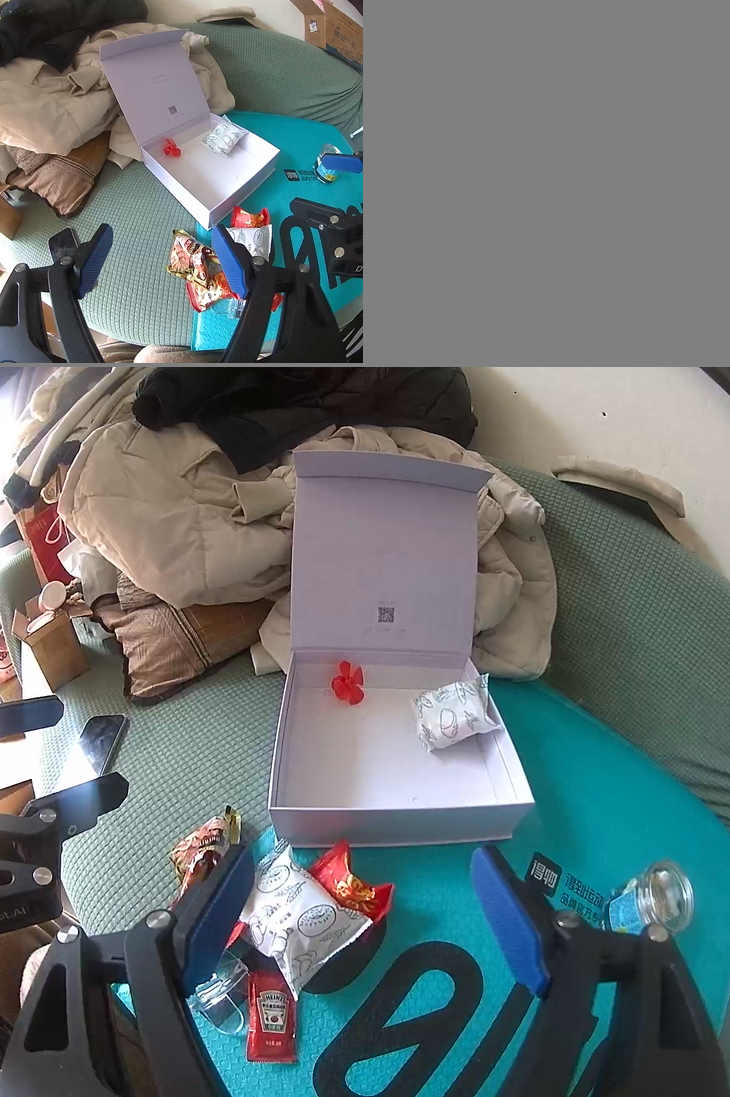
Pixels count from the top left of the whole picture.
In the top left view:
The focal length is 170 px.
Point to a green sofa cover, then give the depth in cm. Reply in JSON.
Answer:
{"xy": [134, 212], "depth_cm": 32.5}

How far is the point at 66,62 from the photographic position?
0.902ft

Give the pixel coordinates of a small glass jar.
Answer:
(328, 175)

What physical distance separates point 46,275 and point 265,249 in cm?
26.3

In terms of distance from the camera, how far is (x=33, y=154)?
11.09 inches

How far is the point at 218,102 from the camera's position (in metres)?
0.48

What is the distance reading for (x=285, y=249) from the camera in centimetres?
25.0

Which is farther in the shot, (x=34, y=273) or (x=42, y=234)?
(x=42, y=234)

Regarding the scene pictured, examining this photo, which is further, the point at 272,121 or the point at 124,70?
the point at 272,121

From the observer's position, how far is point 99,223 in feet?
1.03

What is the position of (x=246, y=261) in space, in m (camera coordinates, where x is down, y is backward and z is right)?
(0.041, -0.077, 0.034)

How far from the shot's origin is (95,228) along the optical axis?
305 mm

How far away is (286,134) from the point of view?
45.9 centimetres

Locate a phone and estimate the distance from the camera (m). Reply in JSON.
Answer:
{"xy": [64, 243], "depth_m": 0.269}

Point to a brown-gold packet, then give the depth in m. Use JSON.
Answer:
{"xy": [190, 257], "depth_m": 0.220}

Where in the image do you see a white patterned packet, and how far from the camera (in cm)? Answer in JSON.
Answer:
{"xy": [224, 136], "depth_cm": 37.7}

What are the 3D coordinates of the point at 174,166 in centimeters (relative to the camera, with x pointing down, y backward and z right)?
(-3.6, -39.3, -1.6)

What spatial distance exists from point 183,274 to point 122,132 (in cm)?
33.0

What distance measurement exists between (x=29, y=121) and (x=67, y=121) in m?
0.08

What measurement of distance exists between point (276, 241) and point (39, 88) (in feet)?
1.86

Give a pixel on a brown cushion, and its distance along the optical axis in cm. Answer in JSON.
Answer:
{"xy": [64, 178], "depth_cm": 31.6}

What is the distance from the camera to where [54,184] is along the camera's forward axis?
1.012 ft

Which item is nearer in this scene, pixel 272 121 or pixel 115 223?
pixel 115 223
